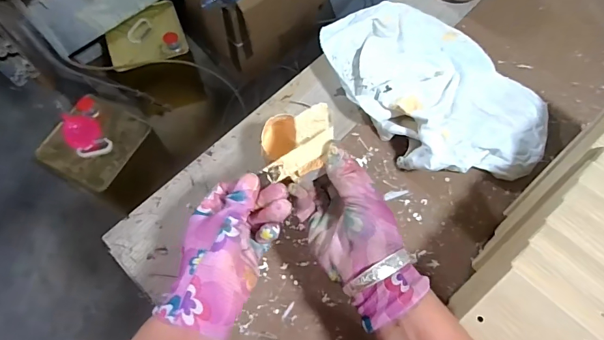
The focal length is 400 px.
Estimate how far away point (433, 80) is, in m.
0.473
